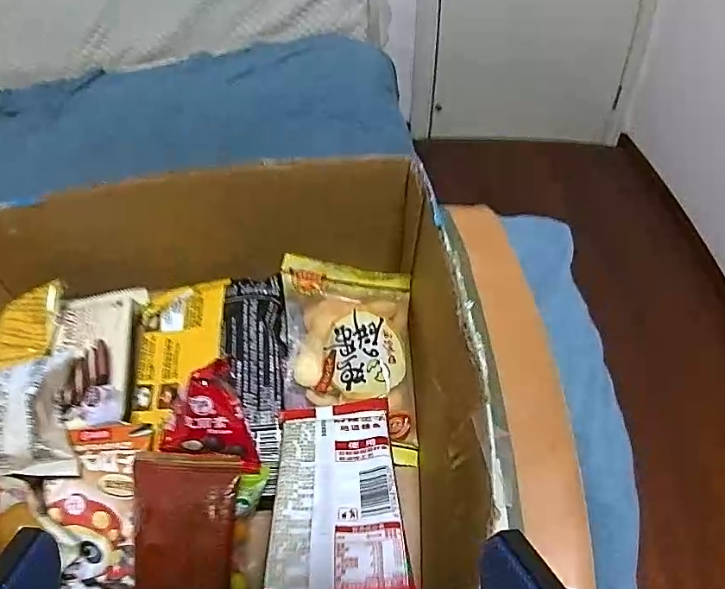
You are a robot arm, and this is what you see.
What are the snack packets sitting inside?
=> an open cardboard box
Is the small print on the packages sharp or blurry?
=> somewhat blurry
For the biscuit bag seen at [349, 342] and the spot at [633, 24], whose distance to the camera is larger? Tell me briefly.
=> That would be the spot at [633, 24].
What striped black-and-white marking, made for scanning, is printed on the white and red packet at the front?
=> barcode
